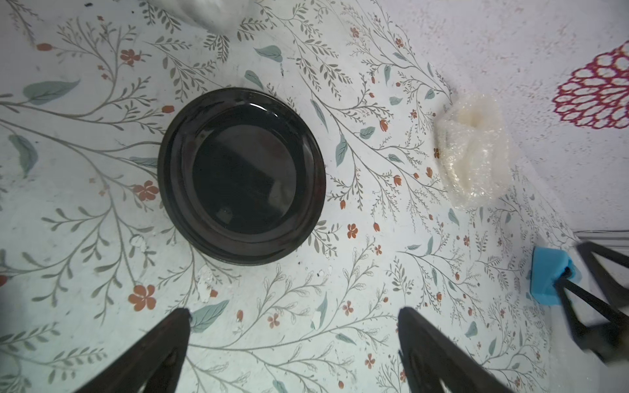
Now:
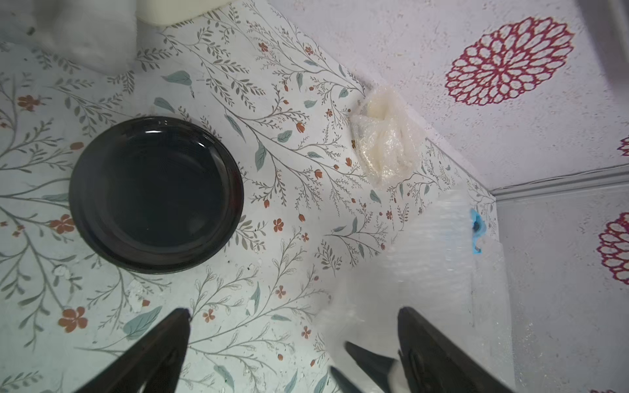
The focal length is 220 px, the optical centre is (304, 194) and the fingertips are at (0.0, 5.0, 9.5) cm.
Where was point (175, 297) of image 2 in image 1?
[242, 293]
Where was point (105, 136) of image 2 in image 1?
[199, 102]
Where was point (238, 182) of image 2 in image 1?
[322, 175]
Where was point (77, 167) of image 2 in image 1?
[168, 131]
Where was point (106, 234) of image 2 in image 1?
[188, 208]
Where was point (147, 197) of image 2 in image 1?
[230, 175]
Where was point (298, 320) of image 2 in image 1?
[363, 345]
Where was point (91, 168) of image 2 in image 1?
[184, 133]
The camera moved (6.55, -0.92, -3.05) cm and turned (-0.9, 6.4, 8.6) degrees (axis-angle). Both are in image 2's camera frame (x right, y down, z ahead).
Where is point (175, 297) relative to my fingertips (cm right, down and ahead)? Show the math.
Same point in image 1: (242, 293)
Lens distortion: small
Without the rotation = (242, 293) rotated by (0.9, -6.4, -8.6) degrees = (231, 302)
Disparity in x = 231 − 175 = 56 px
Pixels from centre = 231 − 304 = -73 px
Depth = (focal length × move right − pixels from centre × move ahead) / disparity = (220 × 6.55 − (-73) × (-3.05)) / 56 = (1441 − 222.65) / 56 = 1218.35 / 56 = 21.8 cm
Right of the camera ≈ -12.8 cm
Down from the camera ≈ 9.6 cm
From the fingertips = (right, down, depth) − fingertips = (-12.8, 9.6, 21.8) − (0.0, 5.0, 9.5) = (-12.8, 4.6, 12.3) cm
If I closed now, would that point be between the fingertips? no
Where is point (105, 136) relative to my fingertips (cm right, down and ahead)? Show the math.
Same point in image 1: (199, 102)
Lens distortion: small
Without the rotation = (199, 102) rotated by (0.9, -6.4, -8.6) degrees = (152, 112)
Disparity in x = 152 − 105 = 47 px
Pixels from centre = 152 − 304 = -152 px
Depth = (focal length × move right − pixels from centre × move ahead) / disparity = (220 × 6.55 − (-152) × (-3.05)) / 47 = (1441 − 463.6) / 47 = 977.4 / 47 = 20.8 cm
Right of the camera ≈ -18.9 cm
Down from the camera ≈ -5.2 cm
From the fingertips = (right, down, depth) − fingertips = (-18.9, -5.2, 20.8) − (0.0, 5.0, 9.5) = (-18.9, -10.2, 11.3) cm
If I closed now, would that point be between the fingertips? no
